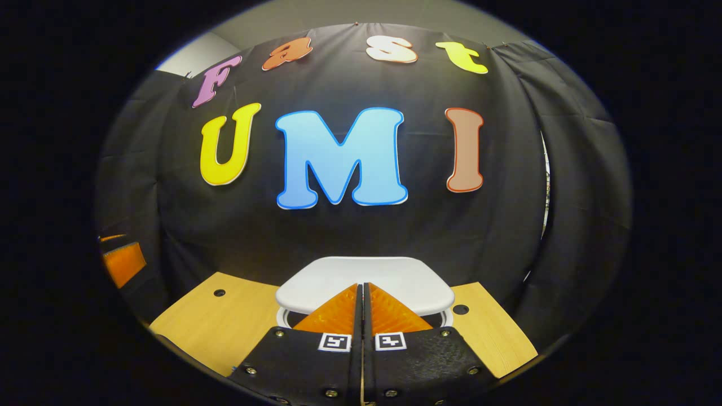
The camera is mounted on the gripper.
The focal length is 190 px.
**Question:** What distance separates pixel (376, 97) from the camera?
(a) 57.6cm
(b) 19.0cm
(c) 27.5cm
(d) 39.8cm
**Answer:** (d)

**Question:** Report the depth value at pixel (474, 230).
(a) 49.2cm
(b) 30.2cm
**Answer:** (a)

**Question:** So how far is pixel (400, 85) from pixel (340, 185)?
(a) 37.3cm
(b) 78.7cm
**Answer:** (a)

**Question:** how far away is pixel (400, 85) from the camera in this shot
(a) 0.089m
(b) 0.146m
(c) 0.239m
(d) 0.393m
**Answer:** (d)

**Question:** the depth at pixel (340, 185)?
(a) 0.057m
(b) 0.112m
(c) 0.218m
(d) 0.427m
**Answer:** (d)

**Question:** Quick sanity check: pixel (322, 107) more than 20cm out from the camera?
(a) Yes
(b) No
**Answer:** (a)

